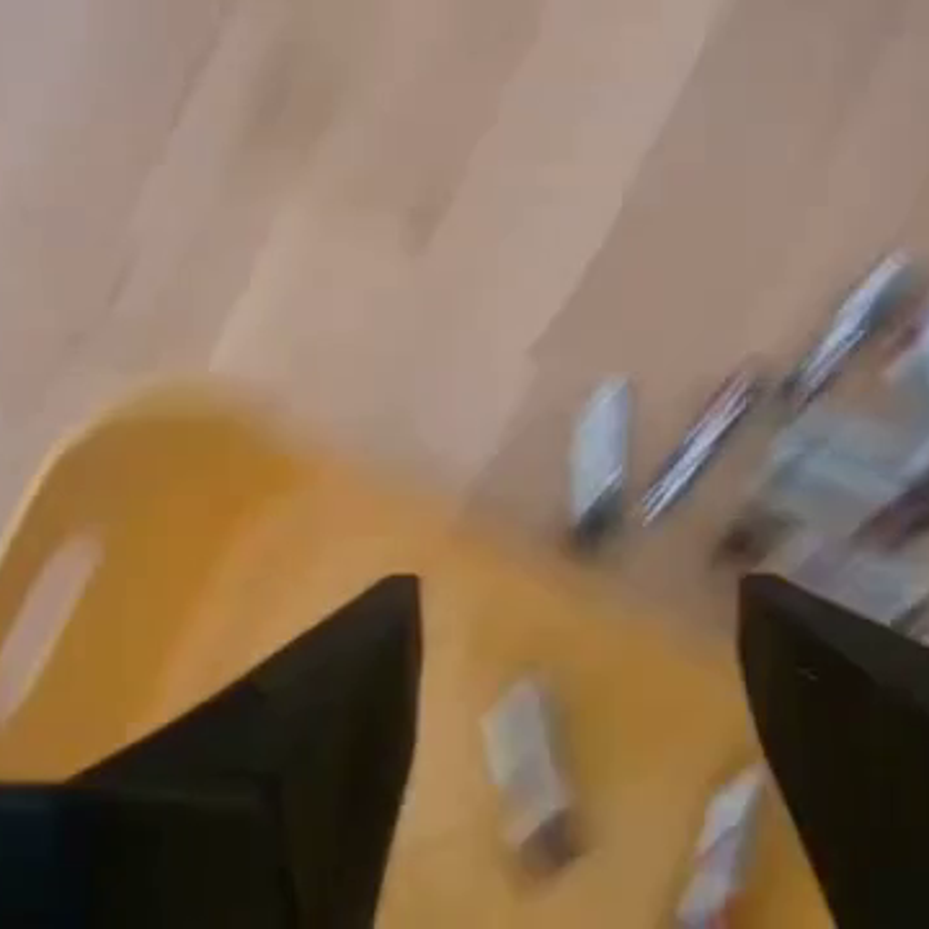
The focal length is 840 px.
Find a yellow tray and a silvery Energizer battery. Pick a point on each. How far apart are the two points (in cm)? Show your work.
Yellow tray: pixel (202, 532), depth ≈ 23.8 cm
Silvery Energizer battery: pixel (597, 465), depth ≈ 23.7 cm
Gap across the image ≈ 11.4 cm
Depth gap = 23.8 − 23.7 = 0.1 cm
Total distance = √(gap across the image² + depth gap²) = √(11.4² + 0.1²) = 11.4 cm
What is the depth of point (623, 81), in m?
0.25
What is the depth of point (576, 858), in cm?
23.1
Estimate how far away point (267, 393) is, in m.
0.26
